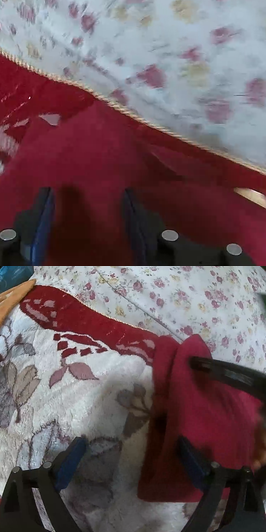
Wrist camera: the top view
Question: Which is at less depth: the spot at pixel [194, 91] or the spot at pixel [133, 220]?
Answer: I'd say the spot at pixel [133, 220].

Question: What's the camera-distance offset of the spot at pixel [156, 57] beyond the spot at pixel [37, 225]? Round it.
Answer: Depth difference is 6 inches.

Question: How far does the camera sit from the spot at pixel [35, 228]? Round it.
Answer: The spot at pixel [35, 228] sits about 3 inches away.

